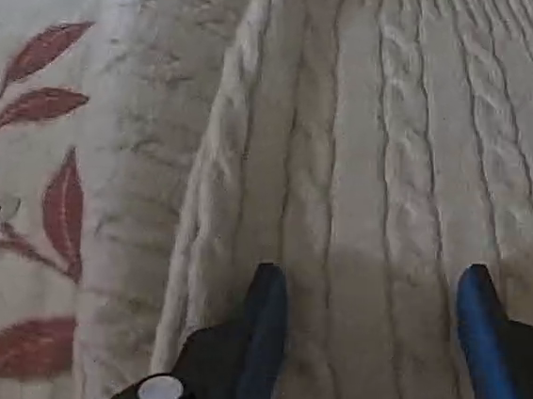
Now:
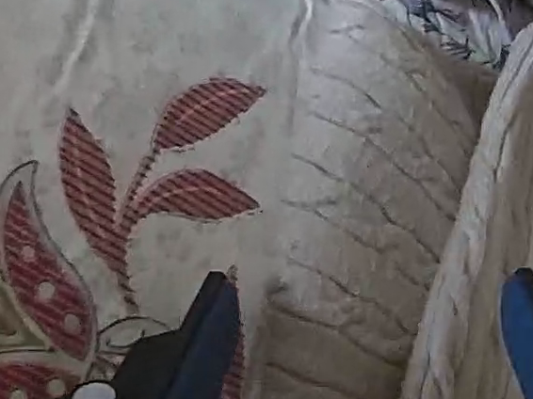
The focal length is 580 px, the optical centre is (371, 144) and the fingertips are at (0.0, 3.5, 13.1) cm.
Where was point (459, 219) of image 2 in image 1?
[235, 37]
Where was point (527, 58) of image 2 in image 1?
out of view
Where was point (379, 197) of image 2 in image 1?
[161, 43]
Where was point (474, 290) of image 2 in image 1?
[254, 88]
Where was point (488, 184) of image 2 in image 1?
[261, 4]
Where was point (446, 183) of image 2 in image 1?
[233, 19]
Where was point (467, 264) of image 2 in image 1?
[242, 66]
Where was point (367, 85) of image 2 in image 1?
out of view
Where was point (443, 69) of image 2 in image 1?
out of view
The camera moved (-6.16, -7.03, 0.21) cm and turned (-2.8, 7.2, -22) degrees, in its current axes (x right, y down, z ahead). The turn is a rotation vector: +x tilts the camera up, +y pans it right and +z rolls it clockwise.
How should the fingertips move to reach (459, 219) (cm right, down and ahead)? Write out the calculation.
Same point in image 1: (235, 37)
Lens distortion: small
Without the rotation = (235, 37) rotated by (2.8, -7.2, 22) degrees = (214, -56)
Shift in y = -56 - 219 = -275 px
Pixels from centre = -56 - 144 = -200 px
Depth = (focal length * move down - pixels from centre * move ahead) / shift = (580 * (-7.03) - (-200) * 0.21) / (-275) = (-4077.4 - (-42)) / (-275) = -4035.4 / (-275) = 14.7 cm
Right of the camera = (x - centre x) * depth / focal length = (459 - 371) * 14.7 / 580 = 2.2 cm
Down from the camera = (y - centre y) * depth / focal length = (219 - 144) * 14.7 / 580 = 1.9 cm
Offset = (right, down, depth) - fingertips = (2.2, 1.9, 14.7) - (0.0, 3.5, 13.1) = (2.2, -1.6, 1.6) cm
Between the fingers? no
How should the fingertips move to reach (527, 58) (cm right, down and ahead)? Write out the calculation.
Same point in image 1: out of view, so can't triangulate
Estimated depth ≈ 18.0 cm
Right of the camera ≈ 5.0 cm
Down from the camera ≈ -2.8 cm
Offset = (right, down, depth) - fingertips = (5.0, -2.8, 18.0) - (0.0, 3.5, 13.1) = (5.0, -6.3, 4.9) cm
Between the fingers? no
